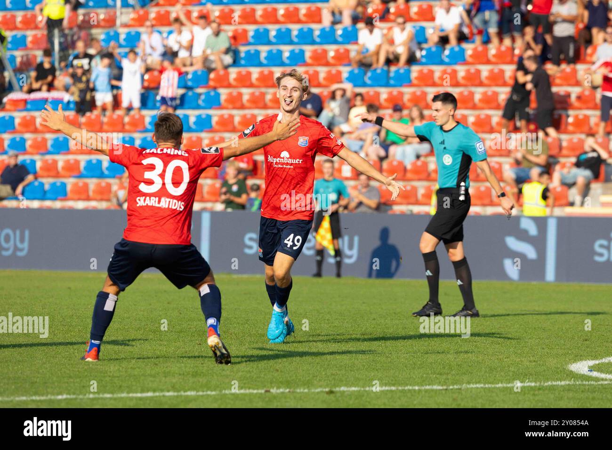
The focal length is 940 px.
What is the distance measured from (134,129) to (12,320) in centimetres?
1425

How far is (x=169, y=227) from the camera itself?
734cm

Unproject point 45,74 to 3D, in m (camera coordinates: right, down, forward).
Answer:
(-7.02, -4.07, 25.41)

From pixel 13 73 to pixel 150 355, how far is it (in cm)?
2014

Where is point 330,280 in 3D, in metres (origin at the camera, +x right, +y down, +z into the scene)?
(0.46, 1.06, 18.00)

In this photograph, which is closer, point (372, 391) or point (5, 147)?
point (372, 391)

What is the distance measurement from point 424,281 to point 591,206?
395cm

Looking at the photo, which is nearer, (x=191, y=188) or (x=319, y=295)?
(x=191, y=188)

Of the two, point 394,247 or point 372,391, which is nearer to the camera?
point 372,391

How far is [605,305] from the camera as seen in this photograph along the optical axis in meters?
13.8

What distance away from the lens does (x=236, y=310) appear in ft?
39.7

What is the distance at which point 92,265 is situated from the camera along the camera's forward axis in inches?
781

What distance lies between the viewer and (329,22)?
25.4m

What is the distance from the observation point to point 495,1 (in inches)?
905

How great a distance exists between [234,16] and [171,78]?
3084mm

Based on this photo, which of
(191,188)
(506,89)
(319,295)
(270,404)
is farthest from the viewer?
(506,89)

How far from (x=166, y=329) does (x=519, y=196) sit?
1145 centimetres

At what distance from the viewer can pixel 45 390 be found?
6.35 metres

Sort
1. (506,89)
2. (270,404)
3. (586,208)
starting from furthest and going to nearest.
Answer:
1. (506,89)
2. (586,208)
3. (270,404)

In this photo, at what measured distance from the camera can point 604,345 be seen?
9.39 m

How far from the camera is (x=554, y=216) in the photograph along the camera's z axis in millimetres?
17672

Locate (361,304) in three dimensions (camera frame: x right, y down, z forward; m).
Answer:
(0.79, 1.13, 13.31)

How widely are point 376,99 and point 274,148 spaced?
46.6ft
